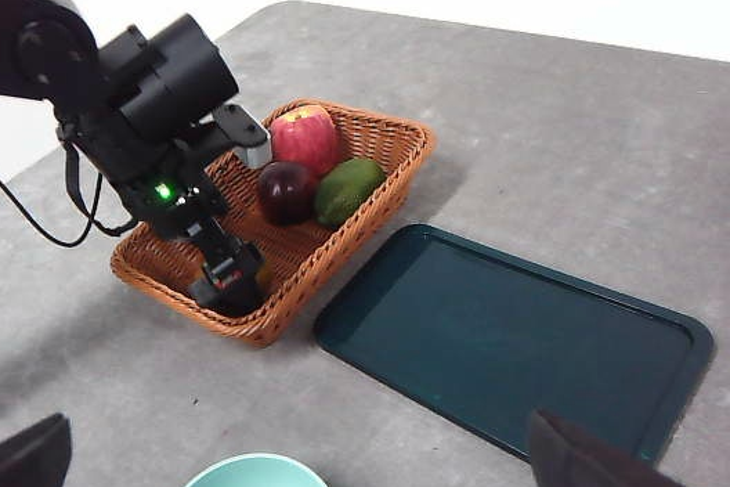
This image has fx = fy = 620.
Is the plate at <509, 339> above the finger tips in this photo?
Yes.
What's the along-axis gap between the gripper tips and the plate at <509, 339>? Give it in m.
Something like 0.331 m.
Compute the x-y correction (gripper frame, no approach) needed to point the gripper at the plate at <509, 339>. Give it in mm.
The gripper should go 163 mm to the right and 145 mm down.
